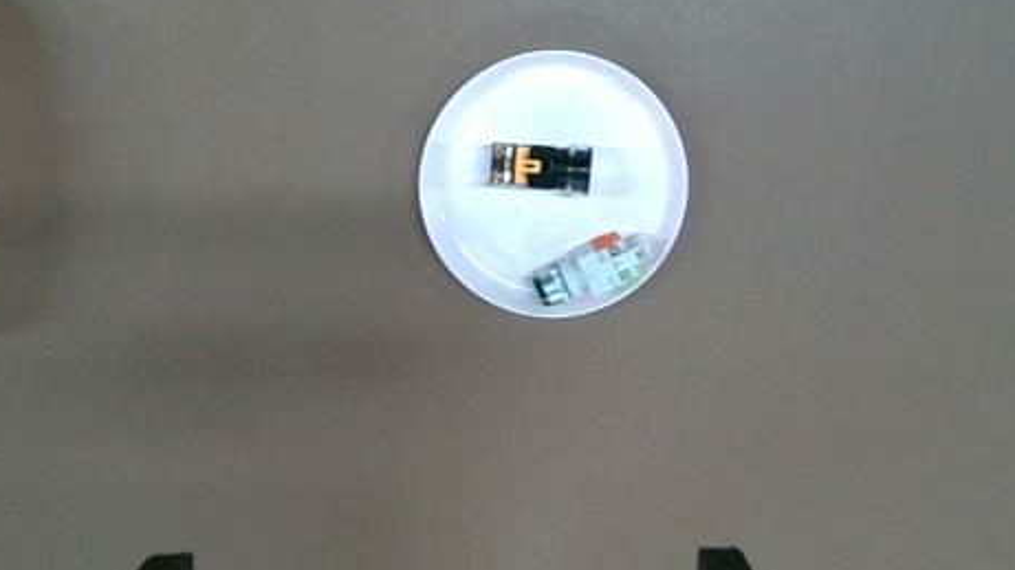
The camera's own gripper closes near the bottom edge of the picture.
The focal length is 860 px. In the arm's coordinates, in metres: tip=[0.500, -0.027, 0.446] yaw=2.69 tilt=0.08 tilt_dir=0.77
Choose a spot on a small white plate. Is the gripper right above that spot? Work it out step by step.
Small white plate: pixel (478, 221)
Spot straight below the gripper: (497, 223)
Gap right in the picture ≈ -0.013 m
Gap up in the picture ≈ 0.001 m
Picture right, in the arm's axes = (cos(yaw), sin(yaw)) = (cos(2.69), sin(2.69)) = (-0.900, 0.436)
Picture up, in the arm's axes = (-sin(yaw), cos(yaw)) = (-0.436, -0.900)
Move = gap right × picture right + gap up × picture up = -0.013 × (-0.900, 0.436) + 0.001 × (-0.436, -0.900) = (0.011, -0.007) m
New position = tip + move = (0.500, -0.027) + (0.011, -0.007) = (0.511, -0.034) m
Distance to move = √(0.011² + (-0.007)²) = 0.013 m
Lined up (within 0.02 m)? 0.013 < 0.02, so yes
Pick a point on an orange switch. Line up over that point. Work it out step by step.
Orange switch: pixel (540, 166)
Spot straight below the gripper: (497, 223)
Gap right in the picture ≈ 0.030 m
Gap up in the picture ≈ 0.043 m
Picture right, in the arm's axes = (cos(yaw), sin(yaw)) = (cos(2.69), sin(2.69)) = (-0.900, 0.436)
Picture up, in the arm's axes = (-sin(yaw), cos(yaw)) = (-0.436, -0.900)
Move = gap right × picture right + gap up × picture up = 0.030 × (-0.900, 0.436) + 0.043 × (-0.436, -0.900) = (-0.046, -0.026) m
New position = tip + move = (0.500, -0.027) + (-0.046, -0.026) = (0.454, -0.053) m
Distance to move = √((-0.046)² + (-0.026)²) = 0.053 m
Lined up before moving (within 0.02 m)? 0.053 ≥ 0.02, so no
